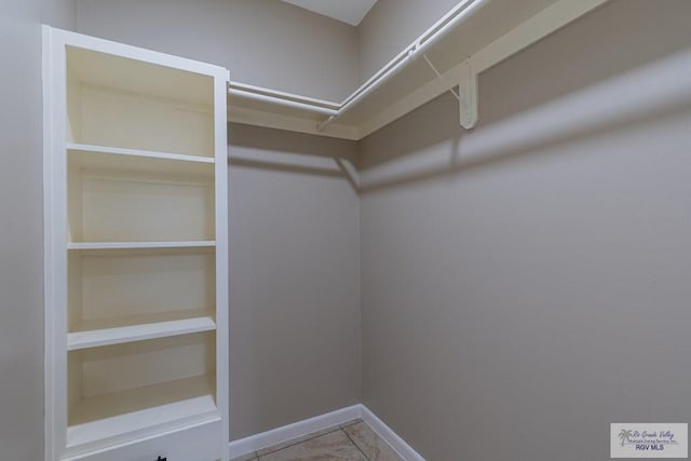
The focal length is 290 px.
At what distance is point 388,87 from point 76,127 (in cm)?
144

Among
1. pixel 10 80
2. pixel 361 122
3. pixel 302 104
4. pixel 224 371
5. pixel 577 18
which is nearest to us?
pixel 10 80

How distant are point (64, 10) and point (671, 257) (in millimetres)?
2239

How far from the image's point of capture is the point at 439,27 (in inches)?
43.9

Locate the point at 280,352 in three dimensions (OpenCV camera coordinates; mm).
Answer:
(-410, 765, 1843)

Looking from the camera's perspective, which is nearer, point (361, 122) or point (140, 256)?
point (140, 256)

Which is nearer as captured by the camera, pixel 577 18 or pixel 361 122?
pixel 577 18

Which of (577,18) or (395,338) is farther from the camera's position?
(395,338)

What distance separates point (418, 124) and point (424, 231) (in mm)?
583

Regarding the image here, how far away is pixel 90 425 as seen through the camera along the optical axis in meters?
1.13

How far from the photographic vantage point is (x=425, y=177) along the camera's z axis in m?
1.56

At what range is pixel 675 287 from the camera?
2.52 feet

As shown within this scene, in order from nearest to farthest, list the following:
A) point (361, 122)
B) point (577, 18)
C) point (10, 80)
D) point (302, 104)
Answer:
point (10, 80) → point (577, 18) → point (302, 104) → point (361, 122)

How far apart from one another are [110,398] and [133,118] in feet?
4.28

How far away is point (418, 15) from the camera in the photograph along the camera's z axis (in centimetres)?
156

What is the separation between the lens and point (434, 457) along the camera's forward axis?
1.51 meters

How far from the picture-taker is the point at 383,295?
6.17ft

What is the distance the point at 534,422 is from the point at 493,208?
32.1 inches

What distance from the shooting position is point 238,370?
5.65 ft

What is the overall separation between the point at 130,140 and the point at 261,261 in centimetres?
90

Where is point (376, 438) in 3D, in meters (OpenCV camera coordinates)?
(0.20, 1.32, 1.86)

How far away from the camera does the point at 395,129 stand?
1.77 m

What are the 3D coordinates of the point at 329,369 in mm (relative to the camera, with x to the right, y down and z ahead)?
(-107, 951, 2006)
